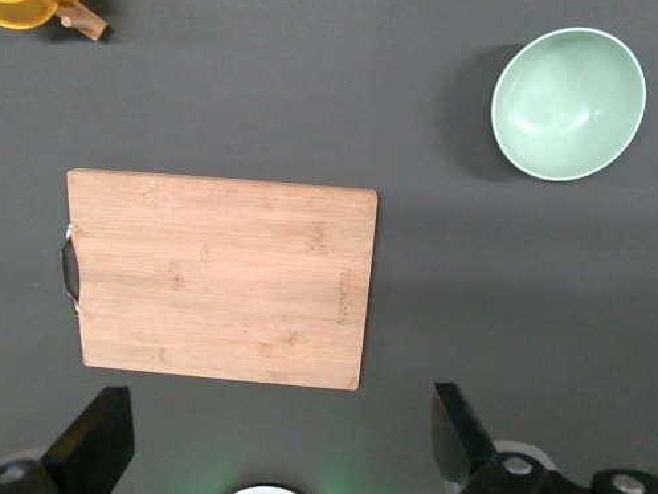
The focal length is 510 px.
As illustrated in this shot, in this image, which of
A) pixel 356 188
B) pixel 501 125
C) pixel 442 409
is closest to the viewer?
pixel 442 409

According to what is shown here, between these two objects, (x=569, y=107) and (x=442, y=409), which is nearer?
(x=442, y=409)

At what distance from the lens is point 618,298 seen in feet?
1.884

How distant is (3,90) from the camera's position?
519 millimetres

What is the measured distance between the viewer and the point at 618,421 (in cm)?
62.6

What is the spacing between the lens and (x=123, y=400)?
14.7cm

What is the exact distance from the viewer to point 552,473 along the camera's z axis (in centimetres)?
10.7

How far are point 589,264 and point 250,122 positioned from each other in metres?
0.394

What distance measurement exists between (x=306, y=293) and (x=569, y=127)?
0.318m

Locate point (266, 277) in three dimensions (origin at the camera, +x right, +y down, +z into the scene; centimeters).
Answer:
(-6.8, 3.3, 56.5)

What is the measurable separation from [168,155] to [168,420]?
335 millimetres

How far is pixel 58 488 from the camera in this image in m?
0.111

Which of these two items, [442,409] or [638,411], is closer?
[442,409]

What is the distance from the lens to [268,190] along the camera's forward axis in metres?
0.533

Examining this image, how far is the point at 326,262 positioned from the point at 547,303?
252 millimetres

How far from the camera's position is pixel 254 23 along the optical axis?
19.35 inches

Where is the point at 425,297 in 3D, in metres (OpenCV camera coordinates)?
(0.108, 0.056, 0.581)

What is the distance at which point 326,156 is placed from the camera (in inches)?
20.96

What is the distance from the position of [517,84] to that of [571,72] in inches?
2.02

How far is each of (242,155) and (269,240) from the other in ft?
0.308

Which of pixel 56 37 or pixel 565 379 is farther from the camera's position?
pixel 565 379

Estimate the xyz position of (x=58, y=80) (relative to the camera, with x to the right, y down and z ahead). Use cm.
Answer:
(-28.0, -17.3, 51.4)

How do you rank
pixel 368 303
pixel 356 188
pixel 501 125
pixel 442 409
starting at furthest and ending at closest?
pixel 368 303
pixel 356 188
pixel 501 125
pixel 442 409
